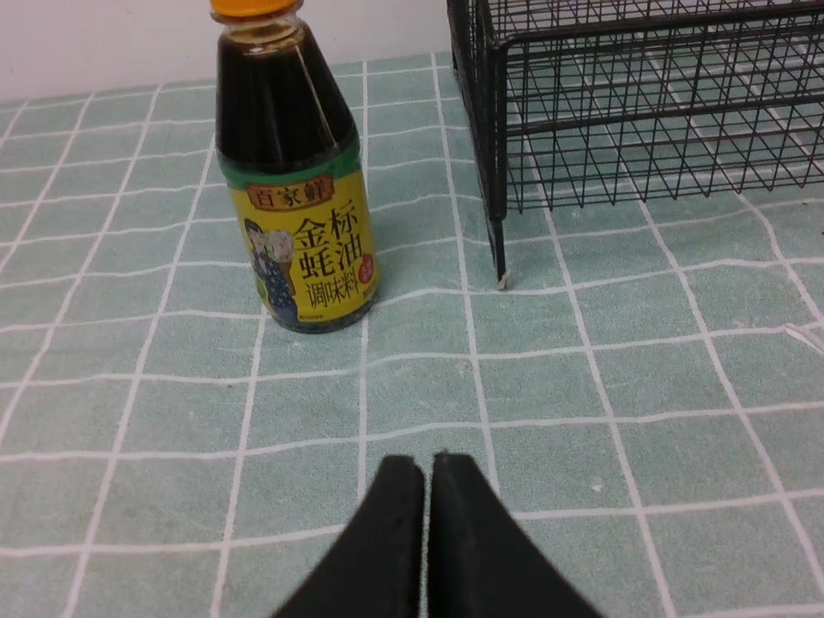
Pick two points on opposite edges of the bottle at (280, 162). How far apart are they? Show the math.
Real size ≈ 5.2 cm
Opposite edges: (223, 171), (360, 152)
Size in pixels = sqrt((360 - 223)^2 + (171 - 152)^2) = 138 px
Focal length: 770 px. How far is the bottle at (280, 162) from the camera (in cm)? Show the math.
Distance = focal length * real size / size in pixels = 770 * 5.2 / 138 = 29.0 cm
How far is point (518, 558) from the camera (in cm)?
8.5
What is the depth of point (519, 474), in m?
0.279
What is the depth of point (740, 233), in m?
0.375
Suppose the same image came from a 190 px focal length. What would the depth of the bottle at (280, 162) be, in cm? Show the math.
Distance = focal length * real size / size in pixels = 190 * 5.2 / 138 = 7.2 cm
